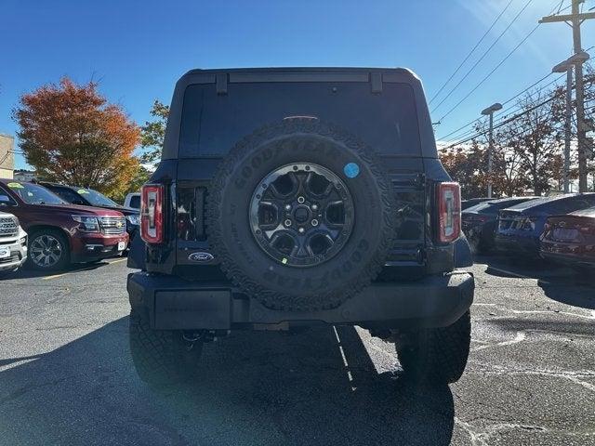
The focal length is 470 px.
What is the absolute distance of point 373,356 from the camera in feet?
13.2

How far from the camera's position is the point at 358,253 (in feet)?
8.05

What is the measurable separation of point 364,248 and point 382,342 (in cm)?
228

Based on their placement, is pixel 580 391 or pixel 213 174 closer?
pixel 213 174

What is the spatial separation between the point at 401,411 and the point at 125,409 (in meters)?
1.76

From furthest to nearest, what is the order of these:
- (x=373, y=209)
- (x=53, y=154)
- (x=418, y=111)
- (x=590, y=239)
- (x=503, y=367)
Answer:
(x=53, y=154), (x=590, y=239), (x=503, y=367), (x=418, y=111), (x=373, y=209)

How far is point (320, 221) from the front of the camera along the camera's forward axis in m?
2.54

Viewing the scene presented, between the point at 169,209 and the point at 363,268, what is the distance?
3.92ft

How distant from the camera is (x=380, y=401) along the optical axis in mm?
3102

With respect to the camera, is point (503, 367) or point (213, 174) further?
point (503, 367)

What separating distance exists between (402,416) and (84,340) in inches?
121

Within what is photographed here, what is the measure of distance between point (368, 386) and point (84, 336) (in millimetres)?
2848

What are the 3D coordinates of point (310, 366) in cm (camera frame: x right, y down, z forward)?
(11, 117, 379)

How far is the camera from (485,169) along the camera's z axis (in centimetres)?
3139

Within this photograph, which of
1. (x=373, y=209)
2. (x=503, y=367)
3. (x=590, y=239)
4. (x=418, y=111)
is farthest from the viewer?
(x=590, y=239)

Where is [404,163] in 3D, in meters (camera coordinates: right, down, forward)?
(0.65, -0.36, 2.83)

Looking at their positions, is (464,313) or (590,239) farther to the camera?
(590,239)

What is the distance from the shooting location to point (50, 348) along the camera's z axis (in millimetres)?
4164

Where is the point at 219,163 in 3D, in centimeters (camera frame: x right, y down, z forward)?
(-43, -33, 260)

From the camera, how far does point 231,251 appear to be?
8.06 feet

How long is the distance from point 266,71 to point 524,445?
2.66m

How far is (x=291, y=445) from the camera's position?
101 inches

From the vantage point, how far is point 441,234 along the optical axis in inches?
109
